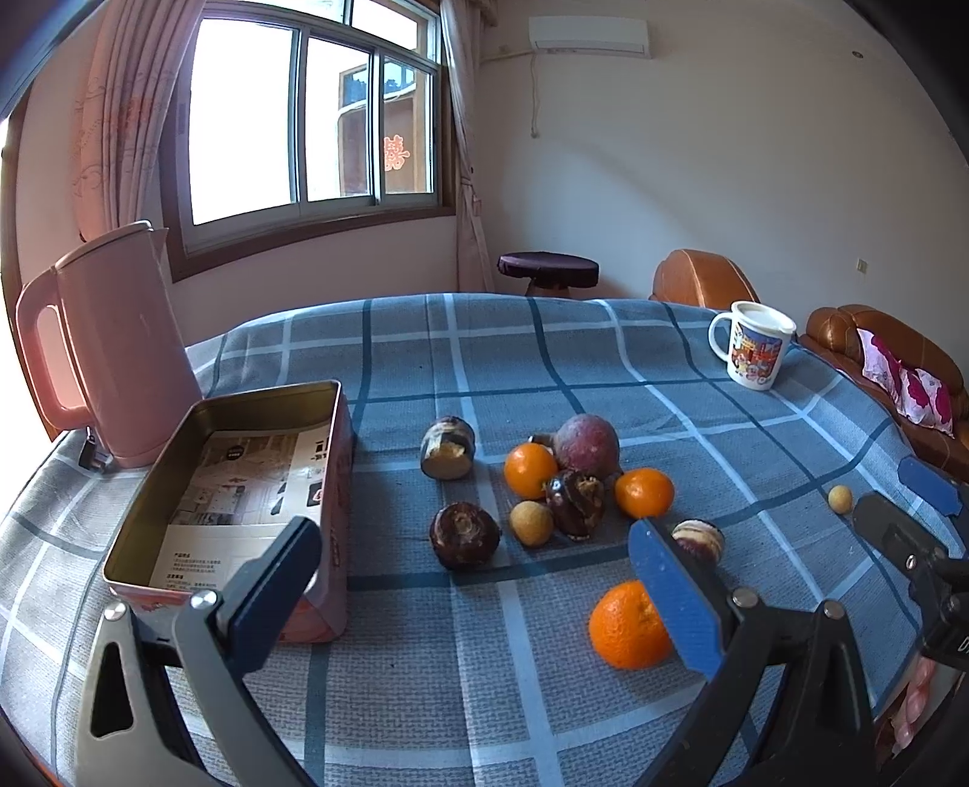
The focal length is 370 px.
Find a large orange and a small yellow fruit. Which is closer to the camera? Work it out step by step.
Large orange: at (627, 632), depth ≈ 13.5 cm
Small yellow fruit: at (533, 525), depth ≈ 20.6 cm
Comparison: 13.5 < 20.6
Closer to the camera: large orange
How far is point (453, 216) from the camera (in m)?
2.178
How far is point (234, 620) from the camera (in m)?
0.059
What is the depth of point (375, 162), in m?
1.499
